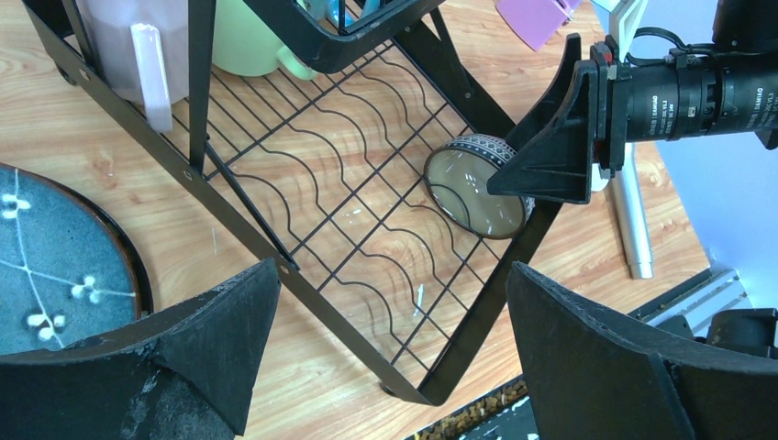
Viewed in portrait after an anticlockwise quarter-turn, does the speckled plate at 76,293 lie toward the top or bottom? bottom
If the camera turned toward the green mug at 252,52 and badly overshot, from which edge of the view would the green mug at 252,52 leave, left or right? right
